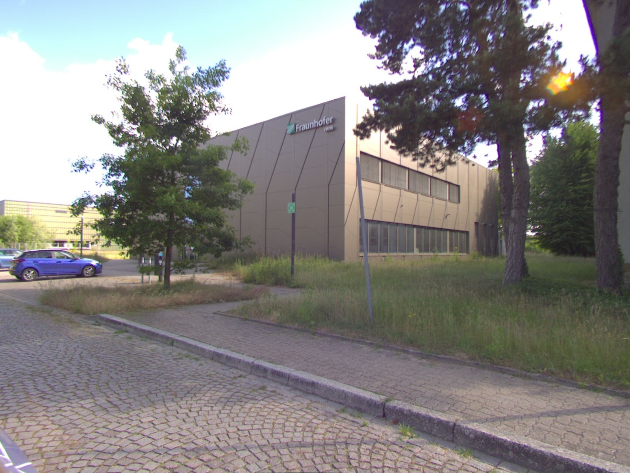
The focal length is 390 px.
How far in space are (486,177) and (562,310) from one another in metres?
38.1

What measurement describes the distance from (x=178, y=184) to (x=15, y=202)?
8649 cm

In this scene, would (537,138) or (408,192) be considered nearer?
(537,138)

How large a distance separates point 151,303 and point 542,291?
383 inches

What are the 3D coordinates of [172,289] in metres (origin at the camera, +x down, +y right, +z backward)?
(1.56, -4.32, -11.73)

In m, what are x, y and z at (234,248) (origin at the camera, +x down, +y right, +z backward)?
(0.38, -2.62, -12.64)

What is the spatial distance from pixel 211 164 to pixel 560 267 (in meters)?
22.7

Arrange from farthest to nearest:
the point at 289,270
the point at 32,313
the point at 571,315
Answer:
the point at 289,270 → the point at 32,313 → the point at 571,315

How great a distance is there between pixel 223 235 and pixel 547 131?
8775mm

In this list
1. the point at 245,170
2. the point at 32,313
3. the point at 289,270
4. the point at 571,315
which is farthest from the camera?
the point at 245,170

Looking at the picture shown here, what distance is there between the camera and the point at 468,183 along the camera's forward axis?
3817 centimetres

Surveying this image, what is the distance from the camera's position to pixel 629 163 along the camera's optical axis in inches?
571

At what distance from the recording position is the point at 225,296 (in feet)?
34.9

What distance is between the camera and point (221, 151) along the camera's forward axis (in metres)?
10.9

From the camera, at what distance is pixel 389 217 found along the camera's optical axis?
26.5 m

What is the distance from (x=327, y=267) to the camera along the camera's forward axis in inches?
766

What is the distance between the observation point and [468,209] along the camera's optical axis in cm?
3816

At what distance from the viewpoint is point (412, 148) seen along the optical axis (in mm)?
10918

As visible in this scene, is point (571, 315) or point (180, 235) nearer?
point (571, 315)

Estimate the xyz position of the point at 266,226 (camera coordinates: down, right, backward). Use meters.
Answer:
(-0.65, -3.31, -26.84)

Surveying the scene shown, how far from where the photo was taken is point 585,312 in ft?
23.8

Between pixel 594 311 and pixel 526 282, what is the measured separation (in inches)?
140

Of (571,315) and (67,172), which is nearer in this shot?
(571,315)
